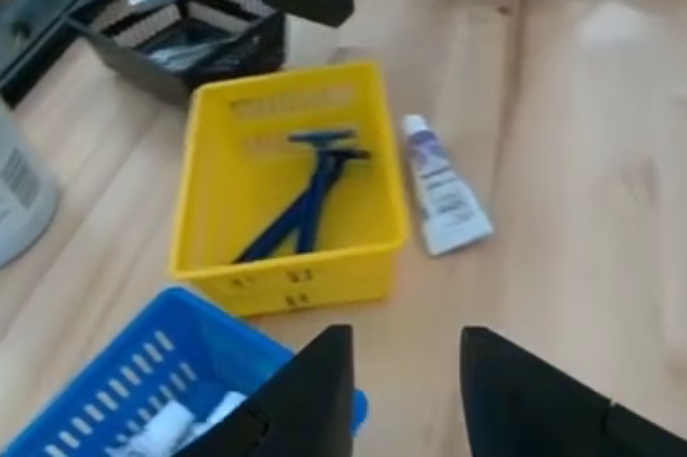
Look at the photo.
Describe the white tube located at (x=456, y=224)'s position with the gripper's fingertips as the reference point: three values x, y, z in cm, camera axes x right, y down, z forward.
(4.8, -3.3, 23.8)
